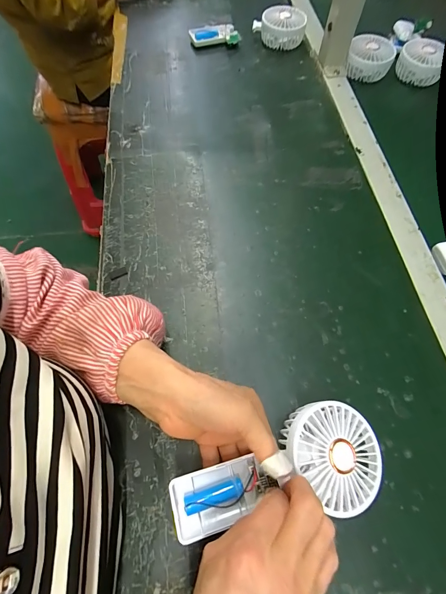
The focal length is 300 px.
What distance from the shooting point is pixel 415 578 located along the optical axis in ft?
0.866

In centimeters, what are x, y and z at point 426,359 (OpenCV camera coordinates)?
(23.2, 7.1, 34.4)

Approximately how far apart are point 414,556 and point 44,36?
113.6 centimetres

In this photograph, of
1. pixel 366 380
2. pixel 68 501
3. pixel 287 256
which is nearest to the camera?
pixel 68 501

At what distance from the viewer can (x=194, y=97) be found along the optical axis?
1.807 feet

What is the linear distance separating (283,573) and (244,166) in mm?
474

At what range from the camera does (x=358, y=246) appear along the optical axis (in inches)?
16.09

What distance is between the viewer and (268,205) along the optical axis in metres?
0.439

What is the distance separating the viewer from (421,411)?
0.319 m

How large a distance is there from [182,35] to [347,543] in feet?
2.933

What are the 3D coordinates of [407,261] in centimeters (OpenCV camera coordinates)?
(24.6, -4.7, 40.2)

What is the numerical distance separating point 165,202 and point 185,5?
59.4 centimetres

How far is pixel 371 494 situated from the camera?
0.256 metres

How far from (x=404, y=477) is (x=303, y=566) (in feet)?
0.567

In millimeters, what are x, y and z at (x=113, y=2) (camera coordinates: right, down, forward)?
(-255, -686, 704)

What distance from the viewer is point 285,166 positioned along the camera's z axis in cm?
47.1

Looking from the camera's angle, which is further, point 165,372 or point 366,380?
point 366,380

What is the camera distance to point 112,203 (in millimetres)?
439

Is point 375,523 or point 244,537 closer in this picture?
point 244,537

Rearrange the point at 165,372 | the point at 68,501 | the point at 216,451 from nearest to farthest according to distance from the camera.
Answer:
the point at 68,501 < the point at 165,372 < the point at 216,451

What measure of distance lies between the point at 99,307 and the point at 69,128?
2.876 ft

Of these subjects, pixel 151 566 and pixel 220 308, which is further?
pixel 220 308

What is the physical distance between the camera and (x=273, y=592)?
16.9 cm
